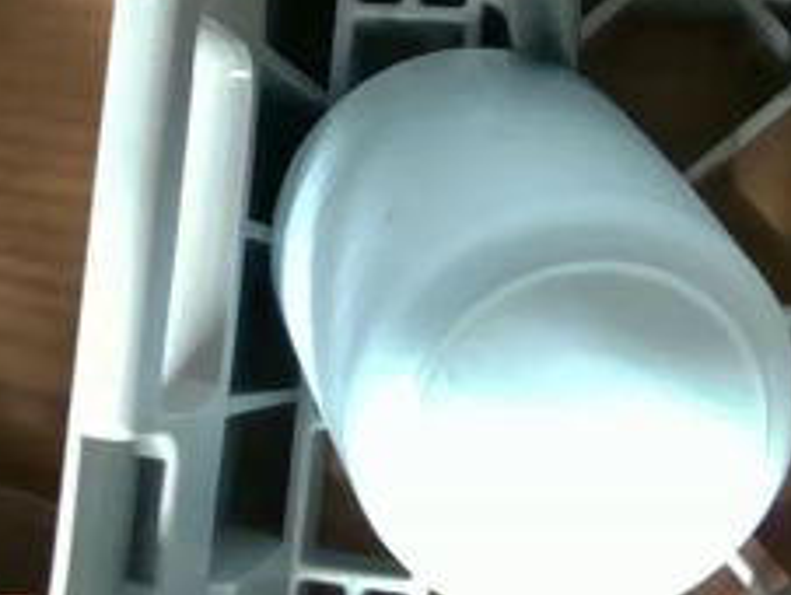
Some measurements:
<question>Judging by the image, how wide do you think the light-blue cup is?
(A) 0.566 meters (B) 0.120 meters (C) 0.260 meters (D) 0.055 meters</question>
<answer>D</answer>
<question>distance from camera to the light-blue cup?
(A) 0.136 meters (B) 0.071 meters</question>
<answer>A</answer>
